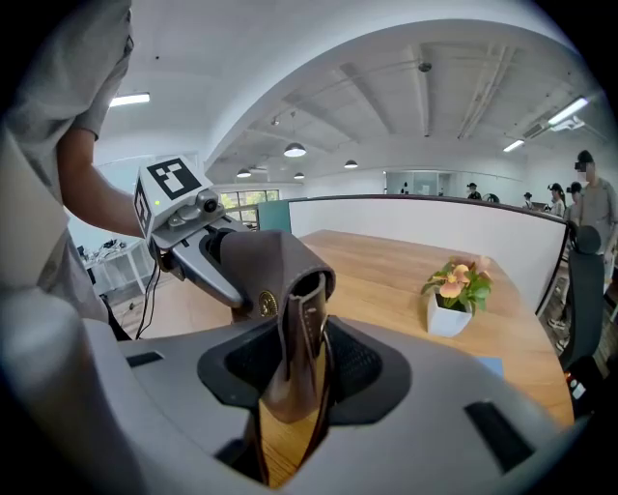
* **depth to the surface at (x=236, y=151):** 185 in
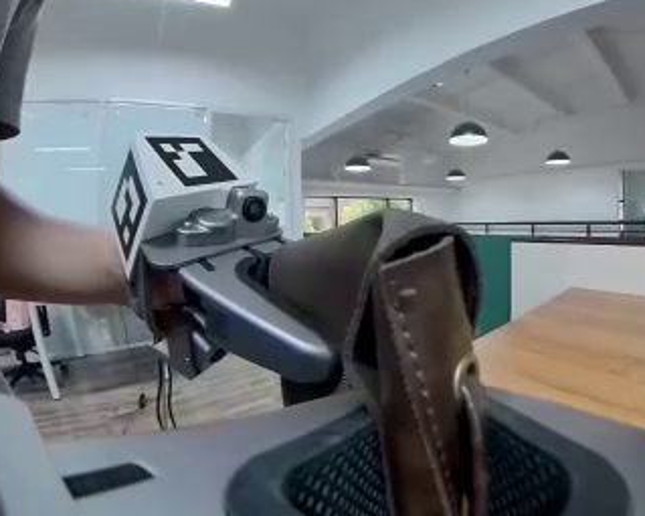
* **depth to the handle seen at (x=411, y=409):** 3 in
